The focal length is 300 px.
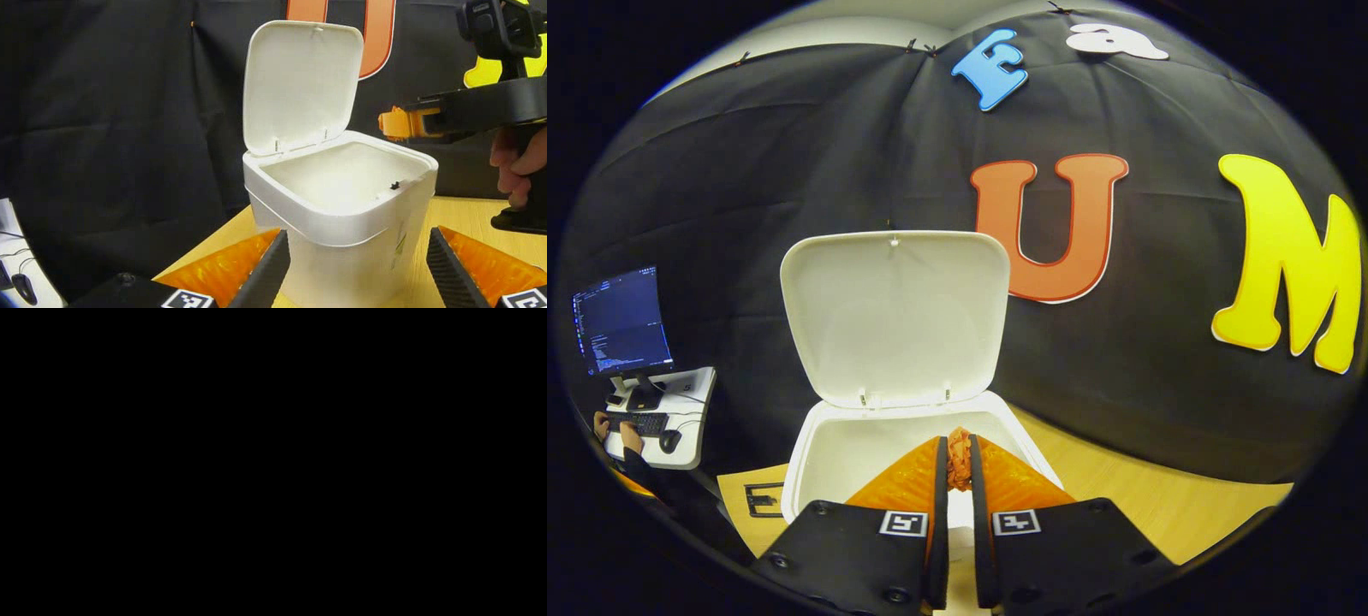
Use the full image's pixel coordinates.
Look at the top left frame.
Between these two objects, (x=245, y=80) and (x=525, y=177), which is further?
(x=245, y=80)

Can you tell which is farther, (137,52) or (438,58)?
(137,52)

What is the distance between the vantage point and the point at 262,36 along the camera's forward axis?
0.292m

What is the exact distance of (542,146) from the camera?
123 mm

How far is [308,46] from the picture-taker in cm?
33.3

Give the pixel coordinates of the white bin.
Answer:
(339, 234)

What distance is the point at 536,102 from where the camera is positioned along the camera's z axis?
0.090 meters

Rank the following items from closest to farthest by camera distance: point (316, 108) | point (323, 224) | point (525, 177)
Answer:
point (525, 177)
point (323, 224)
point (316, 108)

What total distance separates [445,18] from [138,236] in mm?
1067

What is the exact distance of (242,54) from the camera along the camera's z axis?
711 millimetres

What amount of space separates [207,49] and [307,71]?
511 mm

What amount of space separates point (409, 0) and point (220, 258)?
0.652m

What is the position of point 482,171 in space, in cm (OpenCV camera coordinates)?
(50.3, 6.4, 57.5)

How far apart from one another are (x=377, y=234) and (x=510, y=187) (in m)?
0.140

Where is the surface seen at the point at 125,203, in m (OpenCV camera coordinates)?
(-0.449, 0.174, 0.770)

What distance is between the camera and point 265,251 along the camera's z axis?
0.426ft

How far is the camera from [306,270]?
0.317m

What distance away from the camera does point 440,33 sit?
49.2 cm
